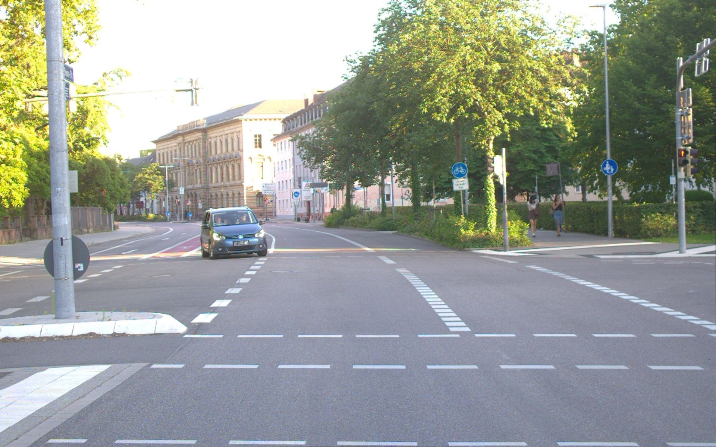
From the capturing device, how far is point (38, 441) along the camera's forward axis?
839cm

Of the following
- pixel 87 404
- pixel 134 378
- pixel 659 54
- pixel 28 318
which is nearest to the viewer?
pixel 87 404

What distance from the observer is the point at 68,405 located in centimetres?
979

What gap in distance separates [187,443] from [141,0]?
113 ft

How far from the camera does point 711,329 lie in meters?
16.0

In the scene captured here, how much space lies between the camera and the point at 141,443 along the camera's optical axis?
8247 mm

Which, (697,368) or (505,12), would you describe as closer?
(697,368)

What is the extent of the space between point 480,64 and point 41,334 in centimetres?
2889

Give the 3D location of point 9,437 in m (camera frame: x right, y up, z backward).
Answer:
(-2.31, -1.45, -8.52)

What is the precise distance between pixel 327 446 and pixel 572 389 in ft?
10.9

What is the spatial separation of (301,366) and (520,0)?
31864mm

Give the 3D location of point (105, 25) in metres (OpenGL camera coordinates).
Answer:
(-7.72, 5.92, -39.44)

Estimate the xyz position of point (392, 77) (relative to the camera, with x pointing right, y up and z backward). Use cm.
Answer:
(126, 486, -4405)

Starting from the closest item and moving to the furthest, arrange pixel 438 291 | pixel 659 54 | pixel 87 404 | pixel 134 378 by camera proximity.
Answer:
pixel 87 404 < pixel 134 378 < pixel 438 291 < pixel 659 54

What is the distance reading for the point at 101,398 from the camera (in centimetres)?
1027

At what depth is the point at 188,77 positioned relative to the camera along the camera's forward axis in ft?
137

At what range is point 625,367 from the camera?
12299 millimetres

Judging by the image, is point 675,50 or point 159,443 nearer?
point 159,443

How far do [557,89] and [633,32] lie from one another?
20.7 feet

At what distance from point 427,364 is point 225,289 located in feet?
39.1

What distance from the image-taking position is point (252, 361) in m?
12.7

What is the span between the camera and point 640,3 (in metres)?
54.5
